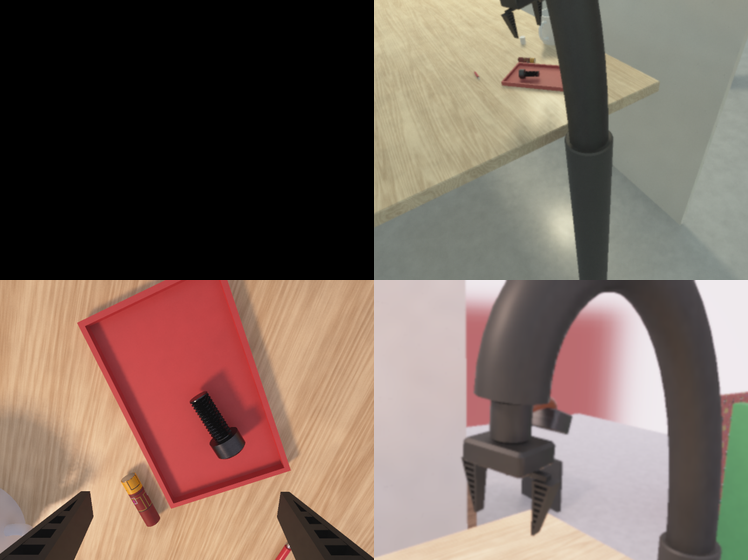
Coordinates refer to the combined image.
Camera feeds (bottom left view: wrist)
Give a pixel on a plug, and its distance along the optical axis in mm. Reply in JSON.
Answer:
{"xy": [284, 553], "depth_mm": 245}

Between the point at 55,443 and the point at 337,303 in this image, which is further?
the point at 55,443

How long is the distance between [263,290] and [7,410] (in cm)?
22.6

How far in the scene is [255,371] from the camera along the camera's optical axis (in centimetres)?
19.0

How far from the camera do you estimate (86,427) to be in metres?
0.223

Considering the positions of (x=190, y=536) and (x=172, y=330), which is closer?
(x=172, y=330)

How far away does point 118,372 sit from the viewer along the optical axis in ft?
0.669

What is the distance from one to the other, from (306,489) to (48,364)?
0.241 meters

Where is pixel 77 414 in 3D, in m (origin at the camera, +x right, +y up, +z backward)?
(-0.092, 0.005, -0.220)

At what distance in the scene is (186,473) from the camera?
0.749 ft

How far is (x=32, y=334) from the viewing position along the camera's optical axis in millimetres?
201

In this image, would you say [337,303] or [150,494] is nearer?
[337,303]

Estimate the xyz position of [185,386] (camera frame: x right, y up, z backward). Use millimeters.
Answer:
(-1, 27, -204)

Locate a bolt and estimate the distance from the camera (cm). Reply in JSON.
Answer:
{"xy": [218, 428], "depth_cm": 19.3}

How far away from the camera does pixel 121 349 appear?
0.650ft

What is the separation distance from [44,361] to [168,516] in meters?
0.172

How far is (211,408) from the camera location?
0.192 metres

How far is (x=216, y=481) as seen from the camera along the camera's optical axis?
9.02 inches

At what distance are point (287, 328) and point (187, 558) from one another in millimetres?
230

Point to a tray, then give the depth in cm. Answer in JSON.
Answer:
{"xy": [176, 365], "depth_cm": 20.0}

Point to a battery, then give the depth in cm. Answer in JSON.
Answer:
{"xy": [140, 499], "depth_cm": 22.7}
